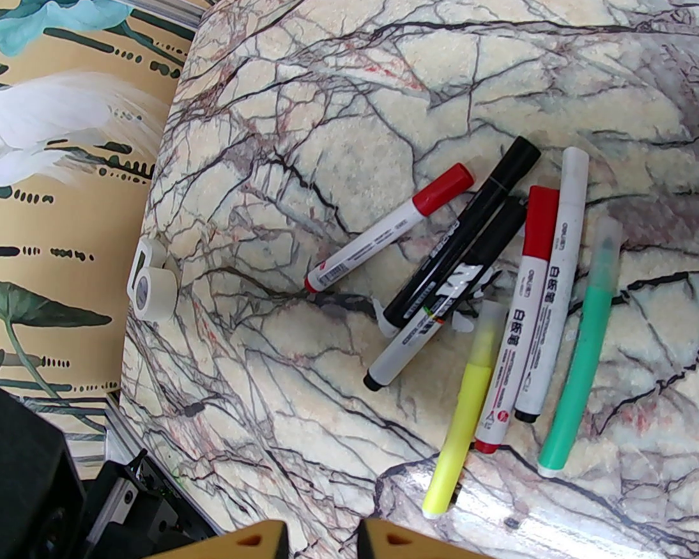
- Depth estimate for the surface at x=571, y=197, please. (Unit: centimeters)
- Approximately 19.4 centimeters
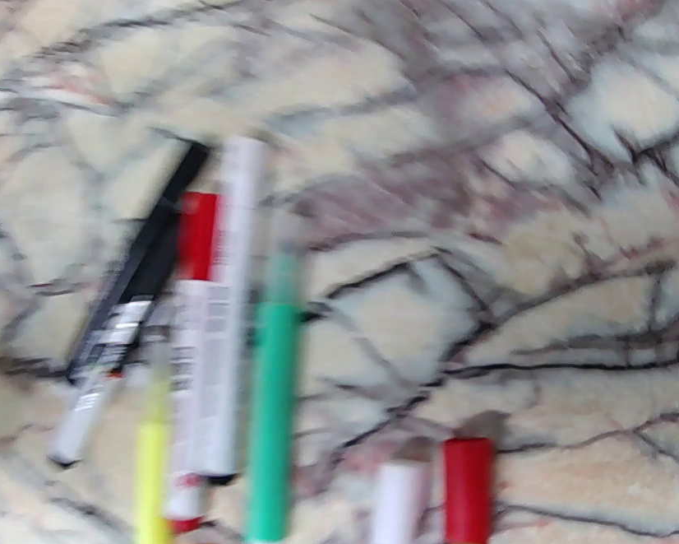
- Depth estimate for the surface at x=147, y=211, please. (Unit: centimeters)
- Approximately 24.6 centimeters
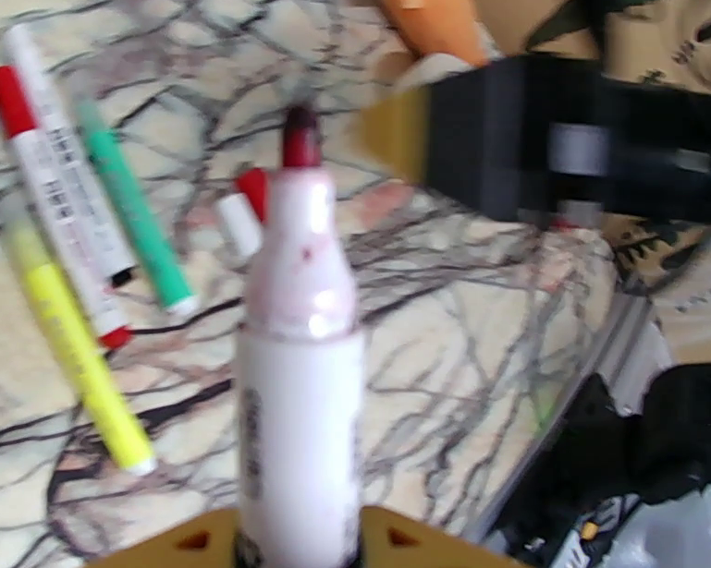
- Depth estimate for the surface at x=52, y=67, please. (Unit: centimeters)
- Approximately 27.7 centimeters
